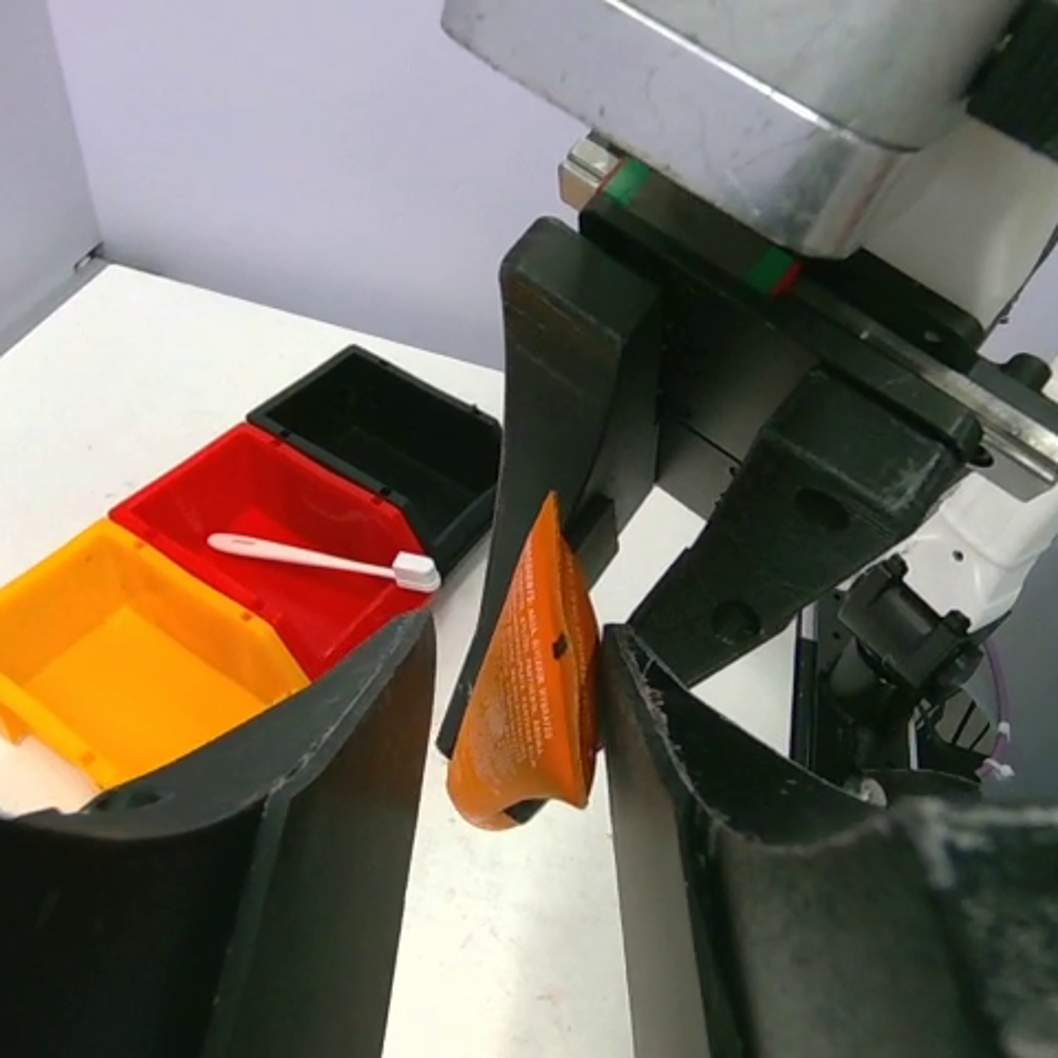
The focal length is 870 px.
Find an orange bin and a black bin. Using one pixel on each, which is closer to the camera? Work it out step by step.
Orange bin: pixel (109, 655), depth ~ 56.2 cm
Black bin: pixel (362, 417), depth ~ 71.2 cm
Compare the depths: 56.2 < 71.2
Closer: orange bin
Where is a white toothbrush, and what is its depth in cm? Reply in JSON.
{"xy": [411, 571], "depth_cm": 56.5}
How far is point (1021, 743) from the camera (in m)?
0.63
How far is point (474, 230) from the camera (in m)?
0.77
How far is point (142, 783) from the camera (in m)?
0.08
